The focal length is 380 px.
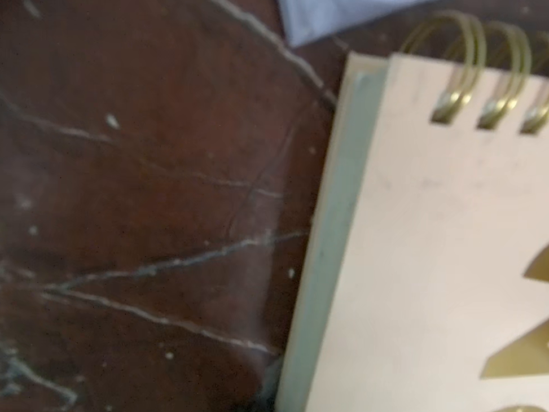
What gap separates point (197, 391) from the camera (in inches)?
3.50

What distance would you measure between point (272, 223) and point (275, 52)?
30 millimetres

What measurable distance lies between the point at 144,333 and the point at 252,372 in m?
0.028

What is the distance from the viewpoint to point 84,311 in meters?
0.073

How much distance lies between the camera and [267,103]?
67 mm

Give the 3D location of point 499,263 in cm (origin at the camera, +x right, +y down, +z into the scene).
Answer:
(4.2, 1.0, 7.4)

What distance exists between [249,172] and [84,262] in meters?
0.035

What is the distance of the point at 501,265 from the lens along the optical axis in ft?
0.245

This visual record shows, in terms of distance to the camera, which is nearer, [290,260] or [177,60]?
[177,60]

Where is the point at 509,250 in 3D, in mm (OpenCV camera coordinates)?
(43, 8, 74)

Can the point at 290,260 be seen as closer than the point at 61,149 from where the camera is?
No

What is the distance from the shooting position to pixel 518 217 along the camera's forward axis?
71 millimetres

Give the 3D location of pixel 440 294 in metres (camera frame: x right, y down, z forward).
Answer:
(0.031, 0.015, 0.074)

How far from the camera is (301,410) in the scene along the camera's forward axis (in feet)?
0.261

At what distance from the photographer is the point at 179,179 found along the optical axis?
0.222 feet

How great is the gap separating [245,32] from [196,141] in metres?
0.019

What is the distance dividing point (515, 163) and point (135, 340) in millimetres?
78

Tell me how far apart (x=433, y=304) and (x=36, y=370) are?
8.1cm

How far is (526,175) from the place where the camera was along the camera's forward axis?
2.65 inches

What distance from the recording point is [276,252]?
0.079m
